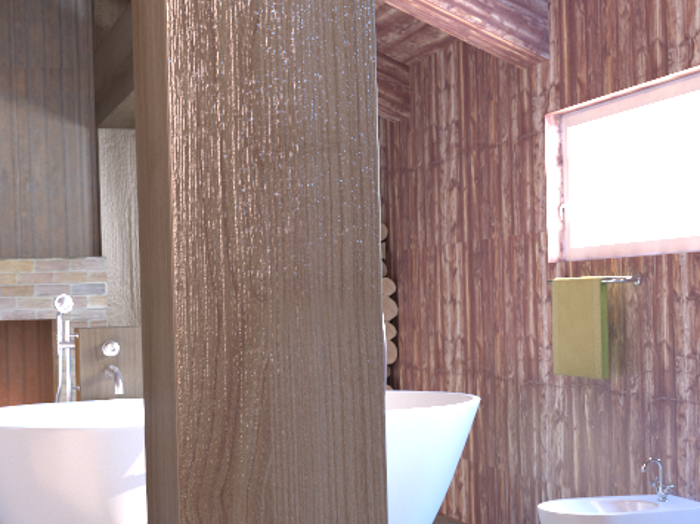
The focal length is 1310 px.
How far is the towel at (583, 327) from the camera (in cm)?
474.5
